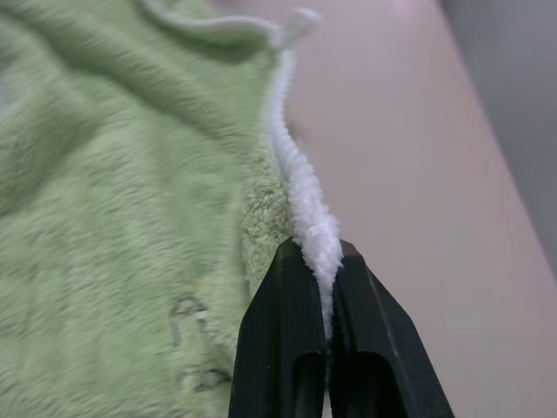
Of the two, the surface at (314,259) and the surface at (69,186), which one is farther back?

the surface at (69,186)

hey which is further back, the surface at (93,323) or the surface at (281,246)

the surface at (93,323)

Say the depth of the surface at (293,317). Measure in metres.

~0.063 metres

